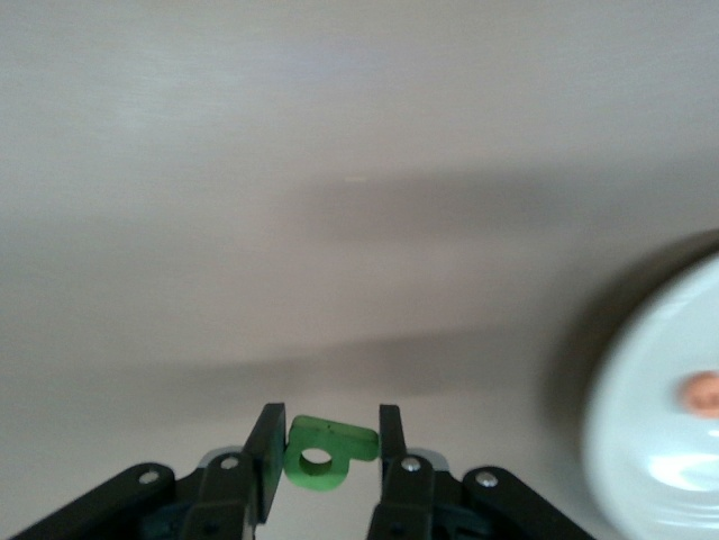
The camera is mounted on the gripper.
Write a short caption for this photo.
Gripper holding a green piece near a white dish
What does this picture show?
A black gripper holds a small green piece with a round hole above a plain greyish surface, with a white round dish holding a small orange-brown item partly in view on the right.
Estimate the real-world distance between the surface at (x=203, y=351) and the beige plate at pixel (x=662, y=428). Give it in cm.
25.3
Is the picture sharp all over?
No, it is soft and somewhat blurry, especially around the white dish on the right.
